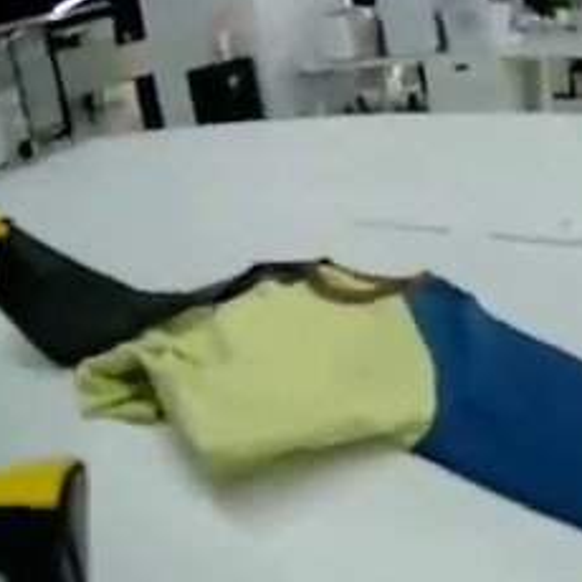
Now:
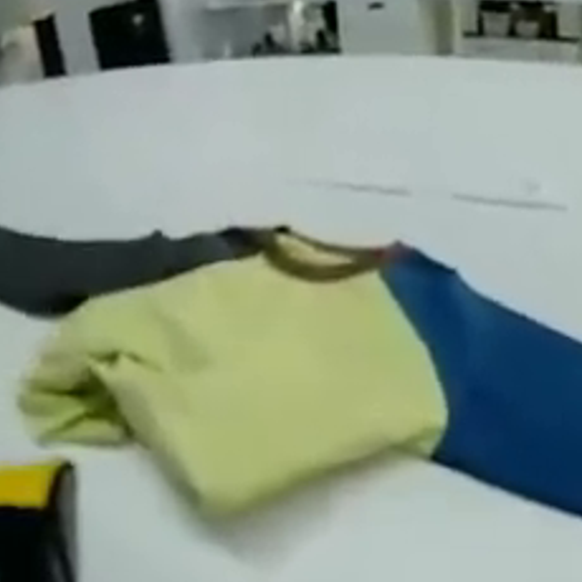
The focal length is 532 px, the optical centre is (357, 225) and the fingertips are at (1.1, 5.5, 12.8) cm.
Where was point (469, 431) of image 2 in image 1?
[459, 433]
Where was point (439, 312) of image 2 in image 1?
[450, 331]
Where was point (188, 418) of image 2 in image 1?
[205, 396]
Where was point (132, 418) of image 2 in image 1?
[164, 400]
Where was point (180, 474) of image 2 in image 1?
[193, 446]
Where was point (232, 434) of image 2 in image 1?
[238, 416]
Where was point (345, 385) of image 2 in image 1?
[347, 383]
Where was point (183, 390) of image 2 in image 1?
[205, 379]
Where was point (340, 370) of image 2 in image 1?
[347, 372]
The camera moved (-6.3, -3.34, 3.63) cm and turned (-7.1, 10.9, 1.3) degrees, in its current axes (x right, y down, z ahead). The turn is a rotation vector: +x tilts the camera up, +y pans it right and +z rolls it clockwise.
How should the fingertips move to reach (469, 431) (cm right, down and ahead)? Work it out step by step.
In image 1: (459, 433)
Lens distortion: large, but it has little effect on this depth
With the camera's turn undone = (459, 433) rotated by (7.1, -10.9, -1.3) degrees = (358, 356)
Shift in x = 358 − 469 = -111 px
Pixels from centre = 358 − 357 = 1 px
Depth = (focal length × move right − pixels from centre × move ahead) / shift = (532 × (-6.3) − 1 × 3.63) / (-111) = (-3351.6 − 3.63) / (-111) = -3355.23 / (-111) = 30.2 cm
Right of the camera ≈ 6.8 cm
Down from the camera ≈ 12.5 cm
Offset = (right, down, depth) − fingertips = (6.8, 12.5, 30.2) − (1.1, 5.5, 12.8) = (5.7, 7.0, 17.4) cm
Would the fingertips close on that exact spot? no
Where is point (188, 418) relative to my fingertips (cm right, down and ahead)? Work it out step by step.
In image 1: (205, 396)
Lens distortion: large, but it has little effect on this depth
With the camera's turn undone = (205, 396) rotated by (7.1, -10.9, -1.3) degrees = (98, 340)
Shift in x = 98 − 188 = -90 px
Pixels from centre = 98 − 357 = -259 px
Depth = (focal length × move right − pixels from centre × move ahead) / shift = (532 × (-6.3) − (-259) × 3.63) / (-90) = (-3351.6 − (-940.17)) / (-90) = -2411.43 / (-90) = 26.8 cm
Right of the camera ≈ -9.3 cm
Down from the camera ≈ 10.6 cm
Offset = (right, down, depth) − fingertips = (-9.3, 10.6, 26.8) − (1.1, 5.5, 12.8) = (-10.4, 5.1, 14.0) cm
Would the fingertips close on that exact spot? no
